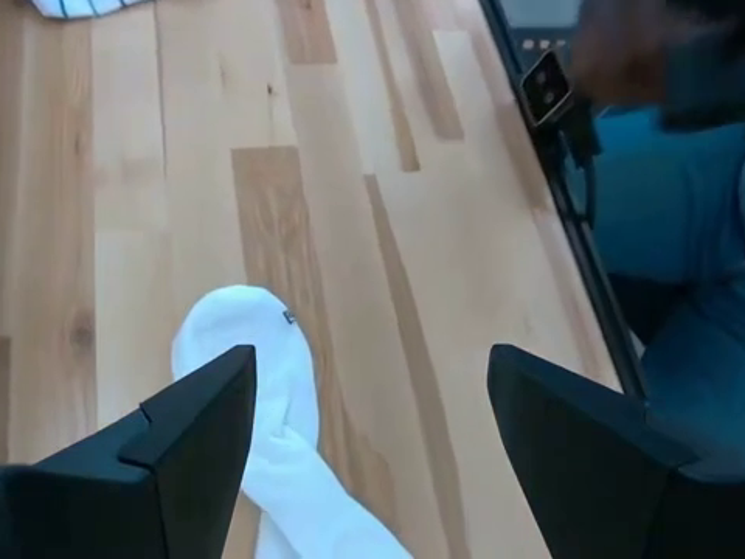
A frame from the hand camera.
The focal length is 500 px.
side-to-side offset of the white sock at (315, 525) from fingertips
In cm, please. 1.4 to the left
How far ahead of the fingertips is the white sock at (315, 525), measured along the gripper's pointing direction (cm)? Digits only. 10.4
Vertically, in the tool's frame, how far is it from the tool tip's line to the white sock at (315, 525) (cm)? 14.9 down
